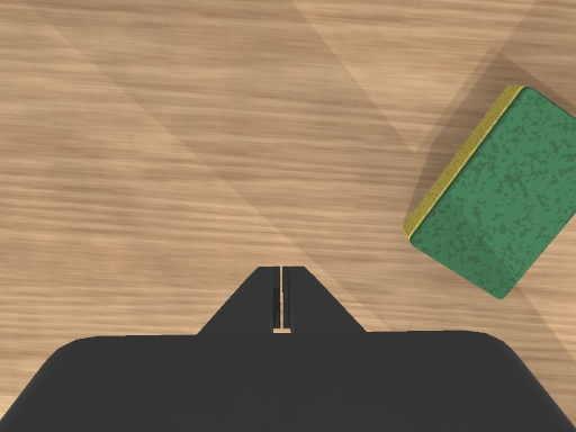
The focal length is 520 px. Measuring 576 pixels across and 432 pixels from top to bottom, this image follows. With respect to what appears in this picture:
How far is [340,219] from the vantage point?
1.034 ft

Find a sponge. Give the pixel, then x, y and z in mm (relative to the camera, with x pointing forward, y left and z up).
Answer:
(502, 192), at (282, -116, 12)

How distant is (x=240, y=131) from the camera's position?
0.300 meters

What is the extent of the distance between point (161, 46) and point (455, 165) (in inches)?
6.90

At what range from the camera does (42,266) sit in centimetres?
32.6

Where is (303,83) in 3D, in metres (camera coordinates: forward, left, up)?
(0.291, -0.008, 0.074)

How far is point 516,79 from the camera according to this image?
29.0 centimetres

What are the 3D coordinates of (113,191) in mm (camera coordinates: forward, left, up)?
(311, 104, 14)

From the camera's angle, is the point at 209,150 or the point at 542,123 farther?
the point at 209,150

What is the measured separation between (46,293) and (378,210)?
21.4cm

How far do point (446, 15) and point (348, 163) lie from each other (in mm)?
95

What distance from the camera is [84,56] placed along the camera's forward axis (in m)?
0.288

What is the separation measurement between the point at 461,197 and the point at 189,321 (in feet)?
0.603

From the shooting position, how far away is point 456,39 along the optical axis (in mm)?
284

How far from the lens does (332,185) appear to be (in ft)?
1.013

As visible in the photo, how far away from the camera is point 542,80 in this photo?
0.290 m

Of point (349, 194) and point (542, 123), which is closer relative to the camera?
point (542, 123)

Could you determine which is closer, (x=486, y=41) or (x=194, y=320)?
(x=486, y=41)
